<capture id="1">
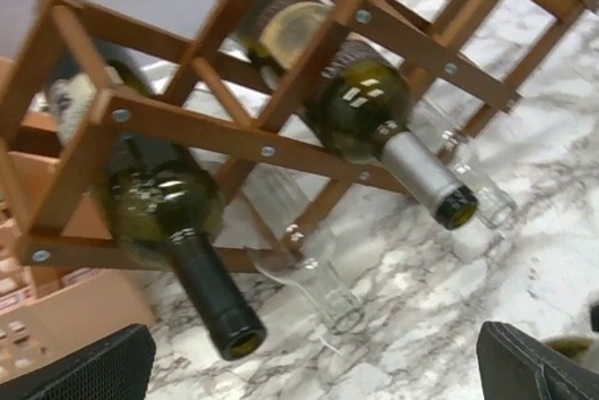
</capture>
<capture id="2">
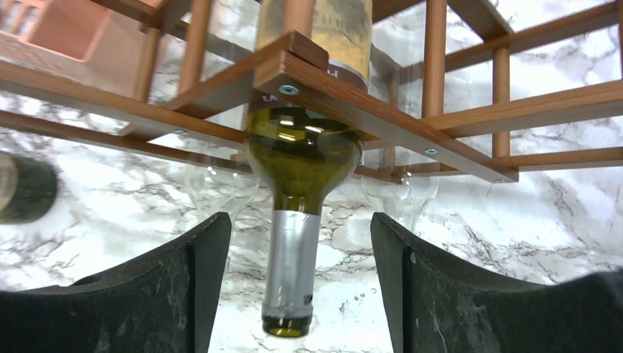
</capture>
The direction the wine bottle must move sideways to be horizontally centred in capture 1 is right.
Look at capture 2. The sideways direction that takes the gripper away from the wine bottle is right.
